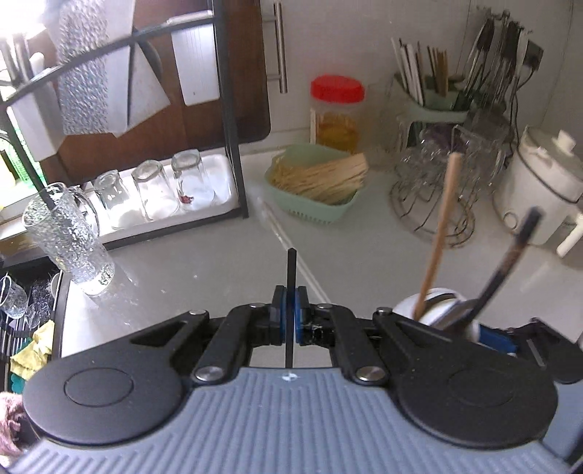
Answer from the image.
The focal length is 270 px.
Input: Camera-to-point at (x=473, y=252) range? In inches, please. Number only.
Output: 15.5
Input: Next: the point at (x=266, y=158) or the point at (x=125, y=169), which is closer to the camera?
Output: point at (x=125, y=169)
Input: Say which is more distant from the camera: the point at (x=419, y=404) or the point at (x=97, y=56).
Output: point at (x=97, y=56)
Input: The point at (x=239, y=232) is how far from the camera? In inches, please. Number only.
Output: 16.4
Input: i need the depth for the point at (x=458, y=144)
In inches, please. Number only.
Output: 14.9
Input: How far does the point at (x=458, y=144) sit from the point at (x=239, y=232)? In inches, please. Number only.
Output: 15.4
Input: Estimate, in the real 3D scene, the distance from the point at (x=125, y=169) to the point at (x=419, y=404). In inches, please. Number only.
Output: 18.9
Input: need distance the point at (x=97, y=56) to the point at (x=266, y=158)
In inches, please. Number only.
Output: 15.4
